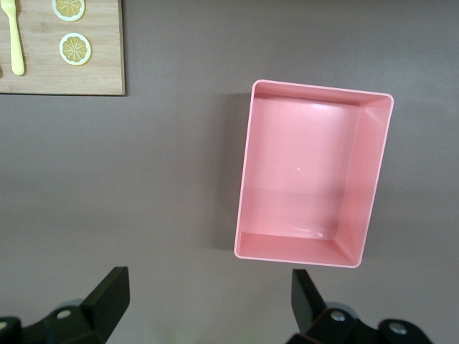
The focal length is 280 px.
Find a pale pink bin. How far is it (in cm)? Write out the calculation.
Position in the image: (316, 139)
Endpoints: (244, 168), (376, 183)
Size in pixels = √((376 − 244)² + (183 − 168)²) = 133 px
Real size ≈ 25.2 cm
Depth = focal length × real size / size in pixels = 280 × 25.2 / 133 = 53.1 cm
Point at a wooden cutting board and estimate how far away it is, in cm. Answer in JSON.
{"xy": [48, 75], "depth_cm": 53.9}
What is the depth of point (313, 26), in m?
0.534
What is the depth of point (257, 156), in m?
0.579
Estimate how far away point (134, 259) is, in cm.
62.4
